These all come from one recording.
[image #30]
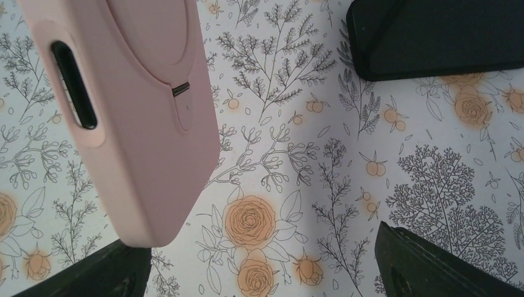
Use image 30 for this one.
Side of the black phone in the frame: right.
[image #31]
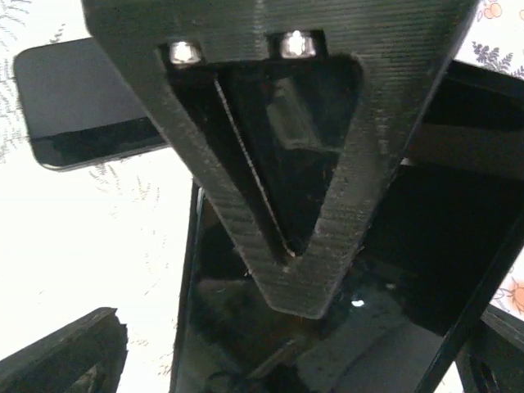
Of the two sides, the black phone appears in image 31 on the left.
